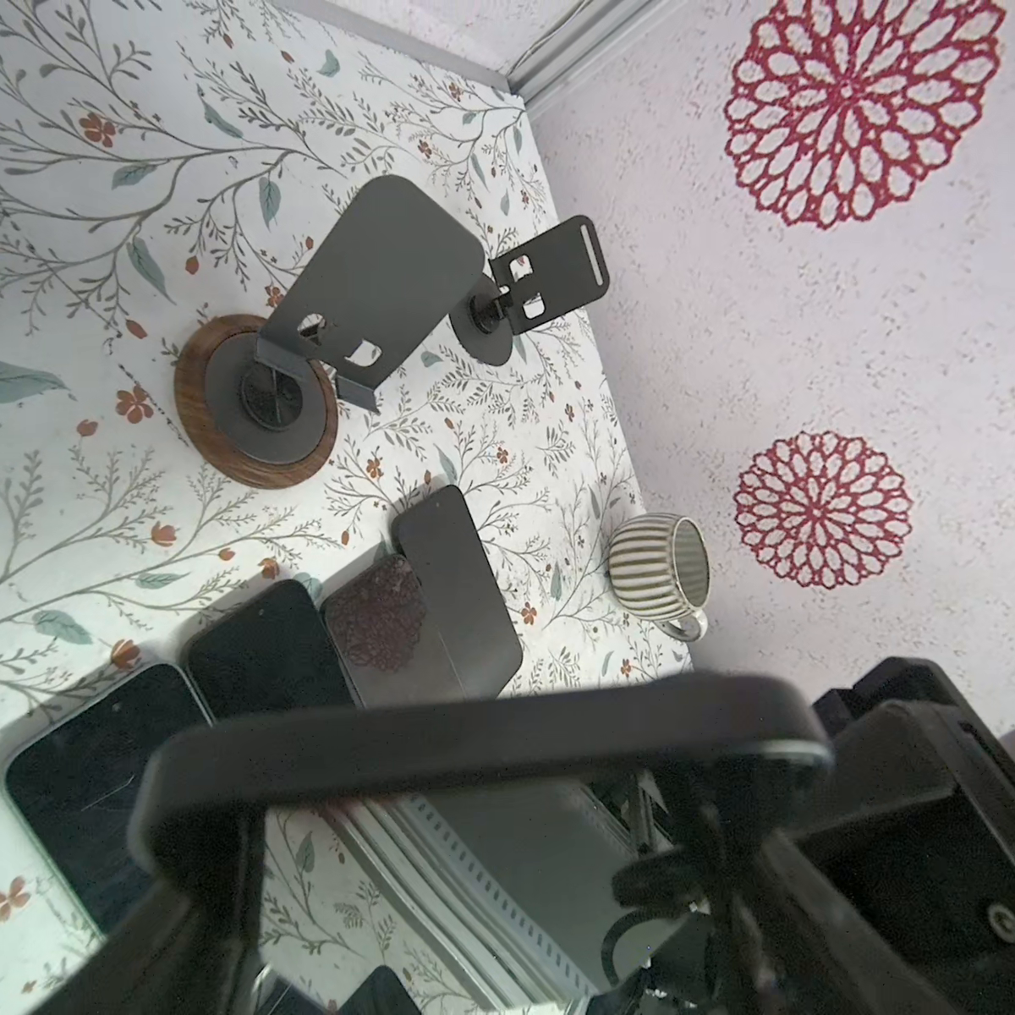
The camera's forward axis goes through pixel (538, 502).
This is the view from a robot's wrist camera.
1. What is the camera-relative position of the striped cup, in cm, with the axes x forward, y right, z down?
53.0, 15.6, 5.4
